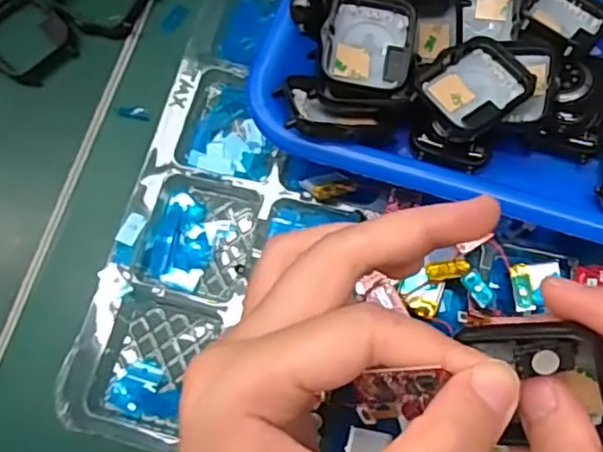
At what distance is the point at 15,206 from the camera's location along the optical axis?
0.31 m

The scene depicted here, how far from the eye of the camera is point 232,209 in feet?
0.97

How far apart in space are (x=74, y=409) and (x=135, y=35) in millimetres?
174

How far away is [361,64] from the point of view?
267 mm

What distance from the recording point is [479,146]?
0.27m

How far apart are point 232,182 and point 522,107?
0.430ft

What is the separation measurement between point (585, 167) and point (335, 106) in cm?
11.3

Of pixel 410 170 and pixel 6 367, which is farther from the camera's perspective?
pixel 6 367

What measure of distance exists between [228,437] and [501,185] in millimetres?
152

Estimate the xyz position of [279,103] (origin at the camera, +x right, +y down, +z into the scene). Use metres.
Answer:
(-0.008, -0.050, 0.264)

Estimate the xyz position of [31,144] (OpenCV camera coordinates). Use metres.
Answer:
(-0.118, -0.038, 0.310)

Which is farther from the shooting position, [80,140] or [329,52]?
[80,140]

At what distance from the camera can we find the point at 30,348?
0.30 m

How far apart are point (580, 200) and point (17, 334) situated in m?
0.25

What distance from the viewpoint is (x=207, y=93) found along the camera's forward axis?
30.7 centimetres

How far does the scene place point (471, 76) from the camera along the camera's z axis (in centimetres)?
25.9

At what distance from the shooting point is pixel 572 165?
26.6cm

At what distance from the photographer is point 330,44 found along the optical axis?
26.1cm

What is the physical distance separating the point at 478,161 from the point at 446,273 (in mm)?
50

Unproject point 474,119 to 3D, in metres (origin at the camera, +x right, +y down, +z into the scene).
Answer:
(0.070, -0.043, 0.247)
